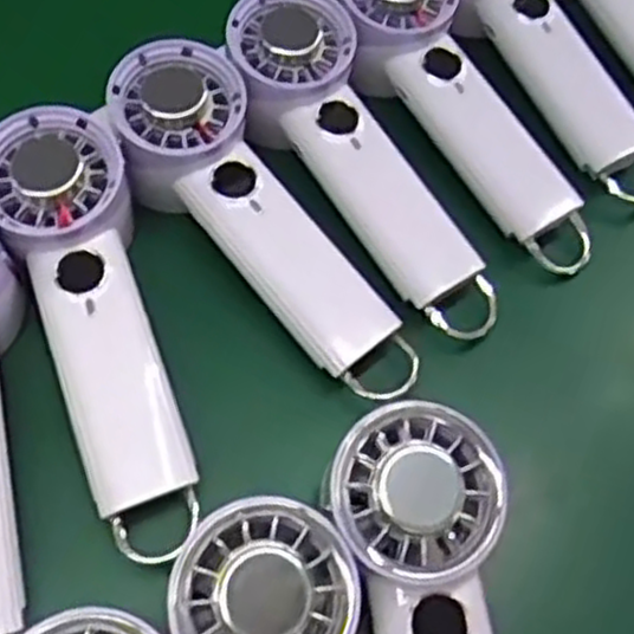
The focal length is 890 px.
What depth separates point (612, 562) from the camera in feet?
1.367

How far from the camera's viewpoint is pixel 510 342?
17.00 inches

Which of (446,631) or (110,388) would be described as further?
(110,388)

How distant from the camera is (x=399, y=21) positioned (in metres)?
0.438

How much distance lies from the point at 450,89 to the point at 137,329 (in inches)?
7.79

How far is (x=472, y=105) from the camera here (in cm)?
44.0

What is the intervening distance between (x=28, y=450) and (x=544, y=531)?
22.9cm

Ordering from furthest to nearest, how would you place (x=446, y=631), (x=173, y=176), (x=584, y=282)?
(x=584, y=282) > (x=173, y=176) > (x=446, y=631)

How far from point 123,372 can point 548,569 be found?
204 mm

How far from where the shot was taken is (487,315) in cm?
42.0

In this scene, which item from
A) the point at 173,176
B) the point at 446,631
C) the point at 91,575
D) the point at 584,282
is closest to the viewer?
the point at 446,631

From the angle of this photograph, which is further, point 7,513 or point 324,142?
point 324,142

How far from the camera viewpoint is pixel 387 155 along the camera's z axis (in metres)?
0.428

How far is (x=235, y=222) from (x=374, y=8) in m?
0.138

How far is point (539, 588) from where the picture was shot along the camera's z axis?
398 millimetres

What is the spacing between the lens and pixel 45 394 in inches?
15.01

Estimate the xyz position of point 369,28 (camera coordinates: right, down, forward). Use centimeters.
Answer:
(2.7, -14.5, 43.3)

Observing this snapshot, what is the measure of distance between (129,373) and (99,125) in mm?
111

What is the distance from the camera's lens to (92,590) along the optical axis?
0.355 meters

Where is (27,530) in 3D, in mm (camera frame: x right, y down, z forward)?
(-114, 83, 362)

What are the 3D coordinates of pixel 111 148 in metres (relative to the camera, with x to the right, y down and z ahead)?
(-0.091, -0.075, 0.389)

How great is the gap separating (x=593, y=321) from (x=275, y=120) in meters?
0.189

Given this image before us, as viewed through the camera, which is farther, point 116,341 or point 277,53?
point 277,53
